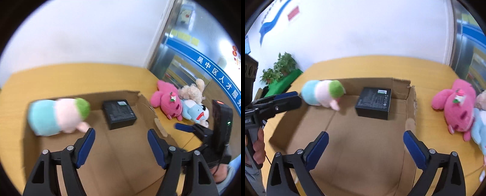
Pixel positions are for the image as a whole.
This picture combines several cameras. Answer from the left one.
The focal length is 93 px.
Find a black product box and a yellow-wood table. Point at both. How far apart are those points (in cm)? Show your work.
Black product box: at (119, 114), depth: about 31.2 cm
Yellow-wood table: at (68, 78), depth: about 44.9 cm
Offset across the image: about 34.3 cm
Depth offset = 44.9 - 31.2 = 13.7 cm
Total distance = sqrt(offset across the image^2 + depth offset^2) = sqrt(34.3^2 + 13.7^2) = 36.9 cm
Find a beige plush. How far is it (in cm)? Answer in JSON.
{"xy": [192, 90], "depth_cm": 43.0}
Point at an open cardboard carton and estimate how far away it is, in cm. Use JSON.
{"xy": [114, 152], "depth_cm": 25.8}
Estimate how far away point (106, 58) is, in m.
0.700
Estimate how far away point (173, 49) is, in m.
0.656
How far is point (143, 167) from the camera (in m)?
0.239
